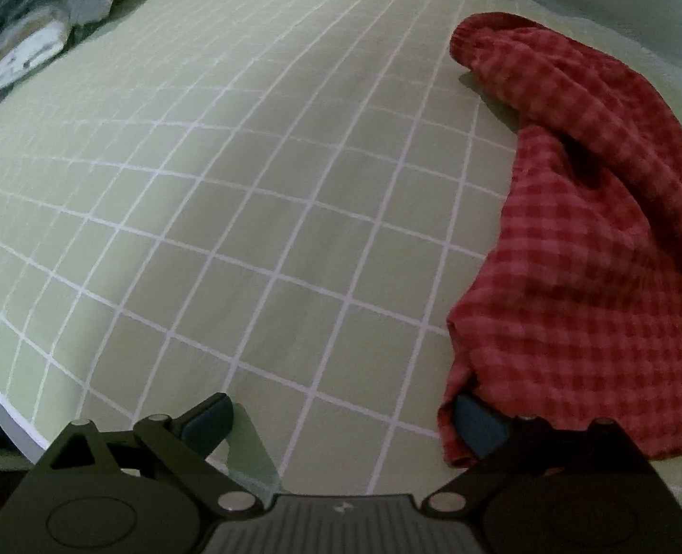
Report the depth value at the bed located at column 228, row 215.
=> ~0.192 metres.
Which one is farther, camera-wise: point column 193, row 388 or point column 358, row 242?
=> Point column 358, row 242.
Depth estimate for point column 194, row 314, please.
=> ~0.168 metres.
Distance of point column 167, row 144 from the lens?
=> ~0.221 metres.
